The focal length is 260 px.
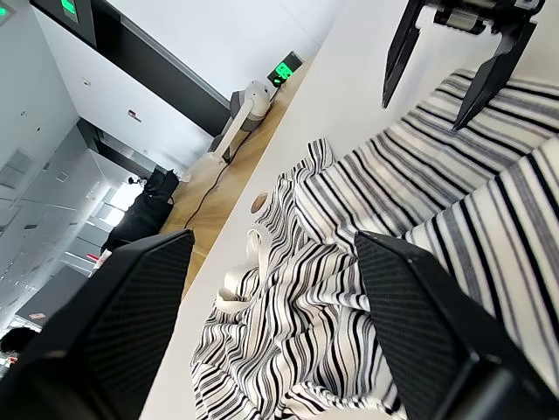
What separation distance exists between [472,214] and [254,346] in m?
0.218

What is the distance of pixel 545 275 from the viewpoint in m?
0.120

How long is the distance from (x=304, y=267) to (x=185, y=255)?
0.177 m

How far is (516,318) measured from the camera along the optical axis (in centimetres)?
12.0

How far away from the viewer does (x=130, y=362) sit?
0.205ft

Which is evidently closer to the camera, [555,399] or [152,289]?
[555,399]

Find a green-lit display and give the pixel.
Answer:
(286, 67)

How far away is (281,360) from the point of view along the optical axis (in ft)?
0.724

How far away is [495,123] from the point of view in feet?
0.603

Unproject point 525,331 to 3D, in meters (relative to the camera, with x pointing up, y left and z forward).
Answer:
(-0.047, -0.108, 0.116)

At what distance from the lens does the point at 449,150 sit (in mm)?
204

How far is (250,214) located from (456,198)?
13.10 inches

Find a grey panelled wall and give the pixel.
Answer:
[36, 149]

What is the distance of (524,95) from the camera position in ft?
0.584

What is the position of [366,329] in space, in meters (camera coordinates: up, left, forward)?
(-0.072, -0.058, 0.180)

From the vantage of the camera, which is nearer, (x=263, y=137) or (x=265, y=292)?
(x=265, y=292)

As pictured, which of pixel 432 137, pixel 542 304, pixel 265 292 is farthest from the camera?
pixel 265 292

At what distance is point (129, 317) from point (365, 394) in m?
0.153

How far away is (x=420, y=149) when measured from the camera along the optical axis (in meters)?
0.228
